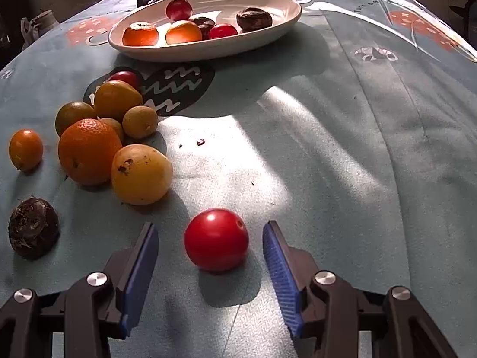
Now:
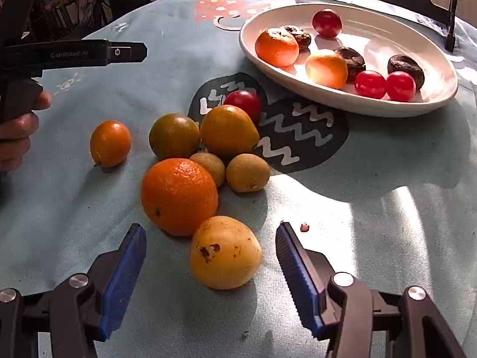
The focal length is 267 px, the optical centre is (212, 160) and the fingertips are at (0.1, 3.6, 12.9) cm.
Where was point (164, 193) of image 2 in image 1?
[77, 147]
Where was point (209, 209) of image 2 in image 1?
[116, 148]
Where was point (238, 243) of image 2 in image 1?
[146, 153]
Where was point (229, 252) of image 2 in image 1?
[141, 161]
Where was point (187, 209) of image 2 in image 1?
[100, 154]
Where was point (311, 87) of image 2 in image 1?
[172, 48]
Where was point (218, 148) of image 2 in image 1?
[112, 114]
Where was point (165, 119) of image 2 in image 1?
[64, 107]
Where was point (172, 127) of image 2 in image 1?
[71, 110]
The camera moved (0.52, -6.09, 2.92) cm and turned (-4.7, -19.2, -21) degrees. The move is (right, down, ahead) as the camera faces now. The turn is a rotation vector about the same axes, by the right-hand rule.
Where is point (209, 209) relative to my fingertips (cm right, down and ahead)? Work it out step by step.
In image 1: (116, 148)
Lens distortion: small
With the camera's turn undone = (116, 148) rotated by (4.7, 19.2, 21) degrees = (221, 111)
Parallax in y = 111 - 209 = -98 px
Pixels from centre = 111 - 160 = -49 px
Depth = (focal length · move down - pixels from centre · move ahead) / parallax = (267 · (-6.09) - (-49) · 2.92) / (-98) = (-1626.03 - (-143.08)) / (-98) = -1482.95 / (-98) = 15.1 cm
Right of the camera = (x - centre x) · depth / focal length = (209 - 212) · 15.1 / 267 = -0.2 cm
Down from the camera = (y - centre y) · depth / focal length = (209 - 160) · 15.1 / 267 = 2.8 cm
From the fingertips = (right, down, depth) - fingertips = (-0.2, 2.8, 15.1) - (0.1, 3.6, 12.9) = (-0.3, -0.8, 2.2) cm
Between the fingers? no
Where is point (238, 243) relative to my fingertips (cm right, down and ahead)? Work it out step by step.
In image 1: (146, 153)
Lens distortion: small
With the camera's turn undone = (146, 153) rotated by (4.7, 19.2, 21) degrees = (246, 125)
Parallax in y = 125 - 243 = -118 px
Pixels from centre = 125 - 160 = -35 px
Depth = (focal length · move down - pixels from centre · move ahead) / parallax = (267 · (-6.09) - (-35) · 2.92) / (-118) = (-1626.03 - (-102.2)) / (-118) = -1523.83 / (-118) = 12.9 cm
Right of the camera ≈ 1.3 cm
Down from the camera ≈ 4.2 cm
From the fingertips = (right, down, depth) - fingertips = (1.3, 4.2, 12.9) - (0.1, 3.6, 12.9) = (1.2, 0.6, 0.0) cm
Between the fingers? yes
